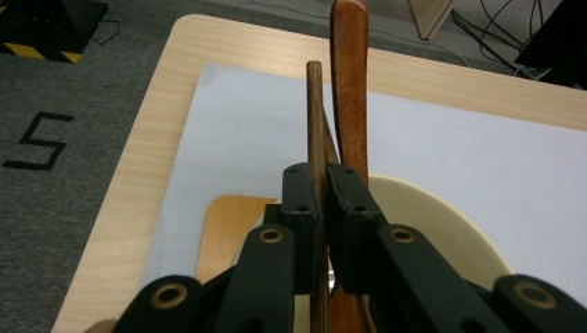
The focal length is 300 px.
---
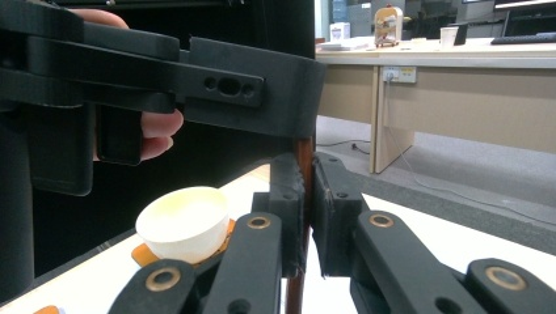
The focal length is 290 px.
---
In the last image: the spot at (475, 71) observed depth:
126.4 centimeters
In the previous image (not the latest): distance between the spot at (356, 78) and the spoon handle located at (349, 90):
0.6 centimeters
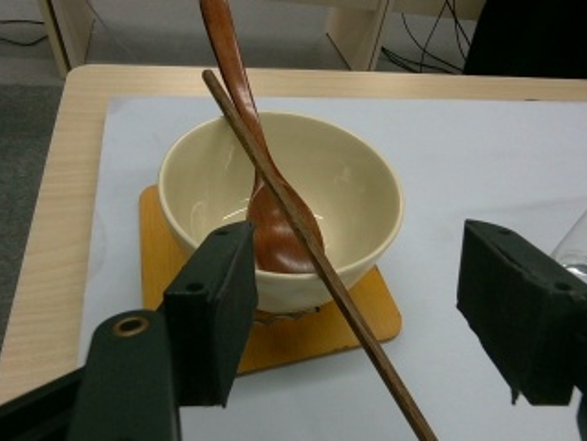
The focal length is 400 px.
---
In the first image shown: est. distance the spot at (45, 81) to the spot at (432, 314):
128.9 centimeters
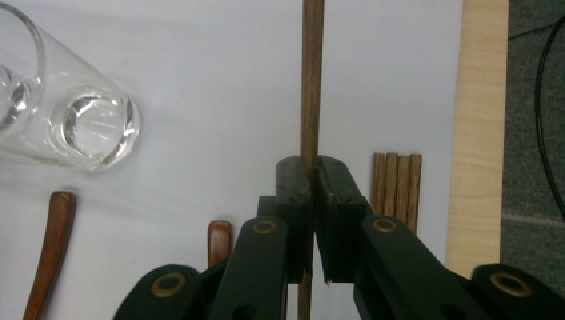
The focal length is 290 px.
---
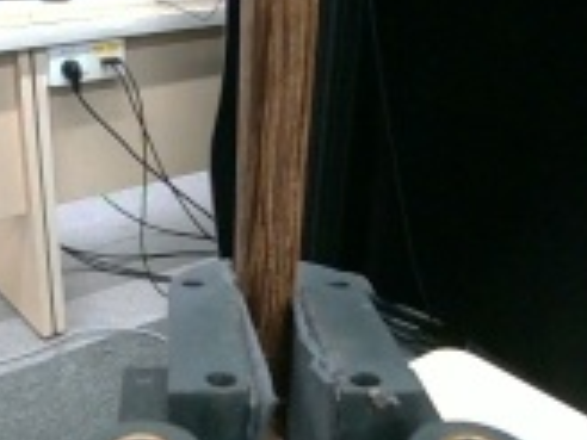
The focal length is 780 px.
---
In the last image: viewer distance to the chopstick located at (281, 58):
8.7 centimeters
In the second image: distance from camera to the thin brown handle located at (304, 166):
12.1 centimeters
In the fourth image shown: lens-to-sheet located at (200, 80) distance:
20.9 centimeters
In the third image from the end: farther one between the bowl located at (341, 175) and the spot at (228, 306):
The bowl located at (341, 175)
